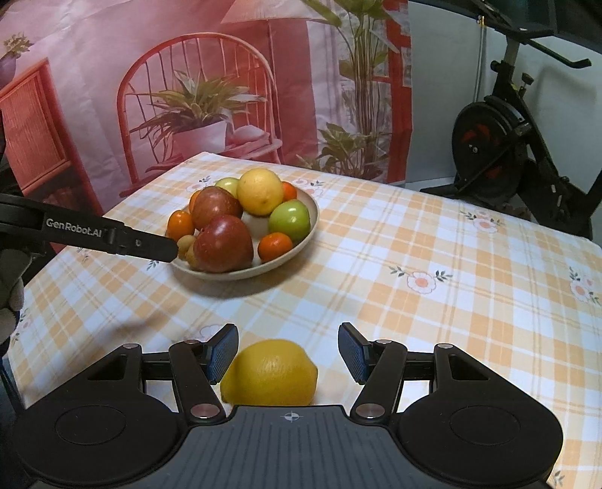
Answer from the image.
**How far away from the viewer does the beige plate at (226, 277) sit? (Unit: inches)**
Roughly 10.5 inches.

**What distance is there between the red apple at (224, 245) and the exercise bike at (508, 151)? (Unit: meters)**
Around 1.209 meters.

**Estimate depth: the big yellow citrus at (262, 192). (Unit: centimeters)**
That's 30.6 centimeters.

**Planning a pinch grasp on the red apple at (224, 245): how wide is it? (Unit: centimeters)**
Something like 5.9 centimeters.

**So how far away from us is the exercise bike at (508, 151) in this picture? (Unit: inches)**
Maybe 32.4 inches.

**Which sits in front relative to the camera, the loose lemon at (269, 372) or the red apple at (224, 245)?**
The loose lemon sits closer.

